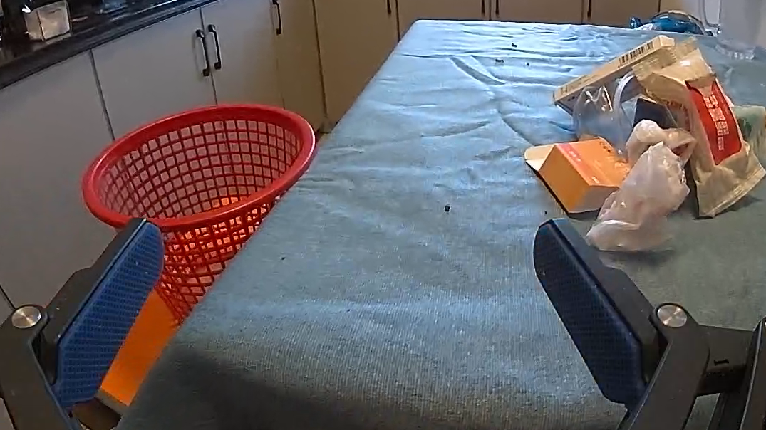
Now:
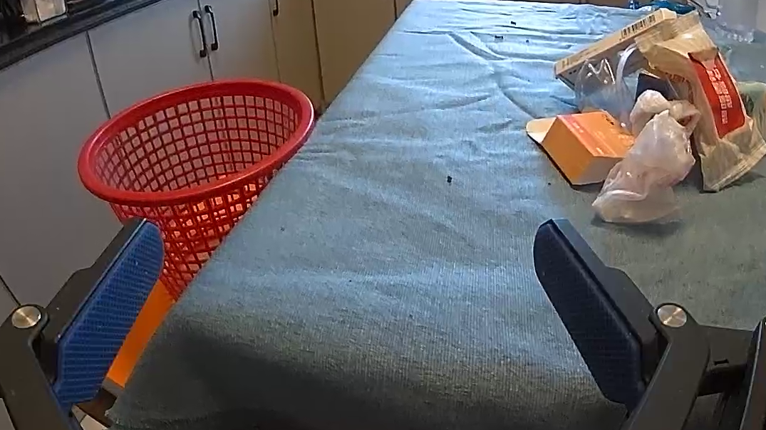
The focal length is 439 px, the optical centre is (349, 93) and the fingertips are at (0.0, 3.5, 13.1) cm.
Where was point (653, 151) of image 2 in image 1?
[647, 183]
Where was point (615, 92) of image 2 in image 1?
[612, 120]
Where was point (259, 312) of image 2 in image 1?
[260, 340]
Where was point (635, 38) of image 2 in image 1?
[633, 65]
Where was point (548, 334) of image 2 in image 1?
[538, 362]
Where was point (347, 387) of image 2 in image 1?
[344, 412]
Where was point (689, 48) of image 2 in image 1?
[686, 75]
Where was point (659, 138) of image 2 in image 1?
[653, 170]
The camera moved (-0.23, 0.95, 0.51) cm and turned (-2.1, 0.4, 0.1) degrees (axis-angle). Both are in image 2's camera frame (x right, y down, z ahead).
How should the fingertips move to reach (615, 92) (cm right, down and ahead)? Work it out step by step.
Same point in image 1: (612, 120)
Lens distortion: too large to triangulate
Depth ≈ 27.8 cm
Right of the camera ≈ 19.4 cm
Down from the camera ≈ -0.1 cm
Offset = (right, down, depth) - fingertips = (19.4, -0.1, 27.8) - (0.0, 3.5, 13.1) = (19.4, -3.6, 14.7) cm
Between the fingers? no
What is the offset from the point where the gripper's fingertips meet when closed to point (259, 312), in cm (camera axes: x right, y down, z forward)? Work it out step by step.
Same point in image 1: (260, 340)
Lens distortion: too large to triangulate
Depth ≈ 17.3 cm
Right of the camera ≈ -3.9 cm
Down from the camera ≈ 9.7 cm
Offset = (right, down, depth) - fingertips = (-3.9, 9.7, 17.3) - (0.0, 3.5, 13.1) = (-3.9, 6.2, 4.2) cm
Between the fingers? no
